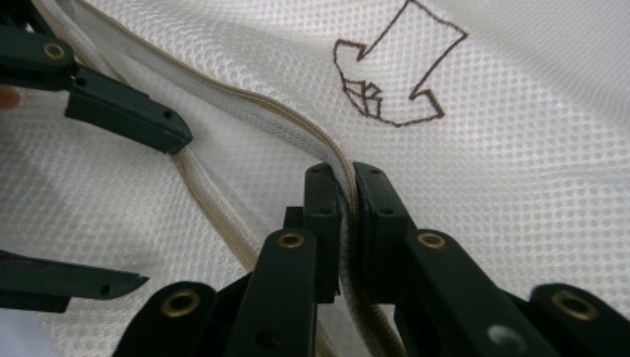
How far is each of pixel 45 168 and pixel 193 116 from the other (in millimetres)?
63

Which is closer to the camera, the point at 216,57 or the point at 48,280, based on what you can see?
the point at 48,280

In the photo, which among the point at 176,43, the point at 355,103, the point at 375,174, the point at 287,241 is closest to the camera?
the point at 287,241

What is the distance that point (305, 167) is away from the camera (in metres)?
0.116

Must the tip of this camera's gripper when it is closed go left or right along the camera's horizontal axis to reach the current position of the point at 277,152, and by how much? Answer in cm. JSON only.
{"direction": "left", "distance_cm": 2.3}

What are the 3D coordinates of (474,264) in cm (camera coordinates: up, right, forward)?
(-1.7, 3.1, 6.3)

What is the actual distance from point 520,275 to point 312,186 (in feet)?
0.246

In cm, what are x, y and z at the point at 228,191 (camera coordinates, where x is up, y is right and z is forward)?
(-0.4, -2.9, 10.8)

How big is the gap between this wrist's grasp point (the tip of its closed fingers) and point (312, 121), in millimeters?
28

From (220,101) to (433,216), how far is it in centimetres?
8.9

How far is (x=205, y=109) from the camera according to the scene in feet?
0.417

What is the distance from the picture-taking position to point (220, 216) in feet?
0.327

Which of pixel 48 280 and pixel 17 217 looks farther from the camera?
pixel 17 217

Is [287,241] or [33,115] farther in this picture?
[33,115]

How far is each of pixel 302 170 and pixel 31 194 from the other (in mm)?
105

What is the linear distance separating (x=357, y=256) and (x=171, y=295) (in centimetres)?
5.0

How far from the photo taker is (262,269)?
6.1 cm

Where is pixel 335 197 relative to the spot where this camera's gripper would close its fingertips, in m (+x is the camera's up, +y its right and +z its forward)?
(0.002, -0.003, -0.026)

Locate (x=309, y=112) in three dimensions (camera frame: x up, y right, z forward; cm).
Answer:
(2.4, -0.2, 11.6)

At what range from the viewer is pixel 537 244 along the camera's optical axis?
12.1 cm

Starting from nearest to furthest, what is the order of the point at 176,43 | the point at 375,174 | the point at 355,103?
1. the point at 375,174
2. the point at 176,43
3. the point at 355,103

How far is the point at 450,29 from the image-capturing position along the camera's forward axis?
0.148 m

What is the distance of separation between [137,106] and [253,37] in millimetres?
67

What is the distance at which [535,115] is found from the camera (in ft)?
0.447

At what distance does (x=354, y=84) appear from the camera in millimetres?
145

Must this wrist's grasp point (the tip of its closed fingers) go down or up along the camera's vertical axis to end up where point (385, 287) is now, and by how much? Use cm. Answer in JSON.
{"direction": "down", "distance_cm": 2.0}

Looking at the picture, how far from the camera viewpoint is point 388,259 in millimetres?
77
